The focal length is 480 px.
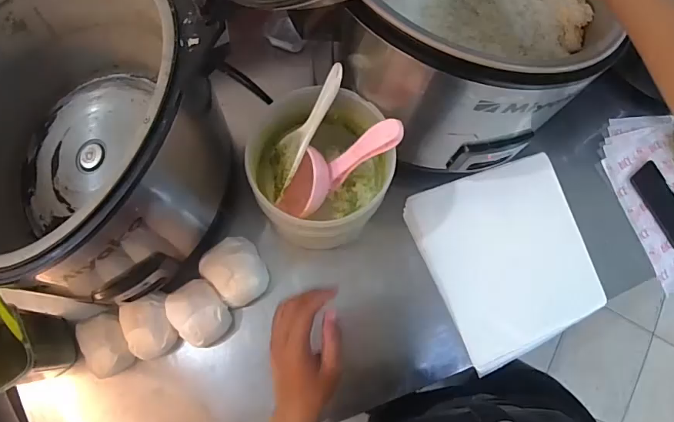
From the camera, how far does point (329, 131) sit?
0.629m

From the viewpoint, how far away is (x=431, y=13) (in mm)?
524

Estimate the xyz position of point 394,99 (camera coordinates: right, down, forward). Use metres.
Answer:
(0.063, -0.130, 0.538)

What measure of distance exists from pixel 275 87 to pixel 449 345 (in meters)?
0.489

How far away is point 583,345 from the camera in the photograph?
4.699 ft

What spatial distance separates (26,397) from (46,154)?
1.248 feet

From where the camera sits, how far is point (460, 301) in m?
0.668

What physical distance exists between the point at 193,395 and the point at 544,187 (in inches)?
25.15

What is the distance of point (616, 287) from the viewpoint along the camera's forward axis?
682 millimetres

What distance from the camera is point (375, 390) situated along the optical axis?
2.087 ft

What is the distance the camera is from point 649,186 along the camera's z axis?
0.735 meters

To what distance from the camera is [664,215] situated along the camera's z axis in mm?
717

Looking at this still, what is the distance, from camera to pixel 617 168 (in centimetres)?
73.9

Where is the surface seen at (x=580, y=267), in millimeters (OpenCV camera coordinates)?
(390, 84, 686)

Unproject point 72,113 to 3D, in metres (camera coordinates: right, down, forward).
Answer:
(-0.389, -0.154, 0.606)

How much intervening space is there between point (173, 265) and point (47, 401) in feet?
1.110

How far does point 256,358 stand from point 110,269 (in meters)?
0.248

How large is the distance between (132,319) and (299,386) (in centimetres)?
29.3
